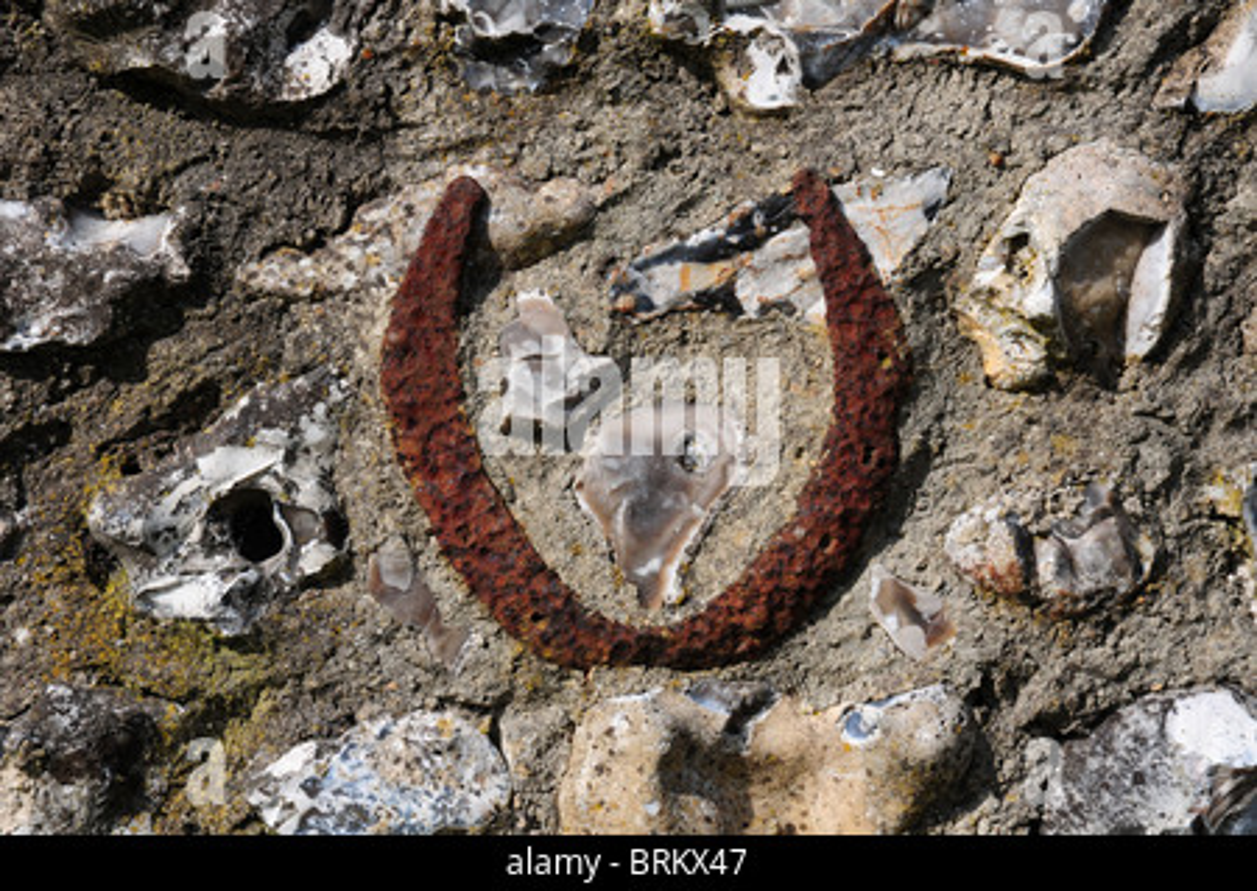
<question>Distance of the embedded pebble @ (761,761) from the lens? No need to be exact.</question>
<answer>0.56 m.</answer>
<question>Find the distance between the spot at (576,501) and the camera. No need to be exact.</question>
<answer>0.57 m.</answer>
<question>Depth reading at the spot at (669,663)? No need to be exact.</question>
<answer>0.56 m.</answer>
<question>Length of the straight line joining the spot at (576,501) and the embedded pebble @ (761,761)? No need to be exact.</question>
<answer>0.08 m.</answer>
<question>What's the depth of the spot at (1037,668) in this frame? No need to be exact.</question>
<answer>0.56 m.</answer>
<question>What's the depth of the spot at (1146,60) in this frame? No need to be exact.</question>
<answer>0.56 m.</answer>
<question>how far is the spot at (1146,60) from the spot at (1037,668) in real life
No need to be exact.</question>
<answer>0.16 m.</answer>
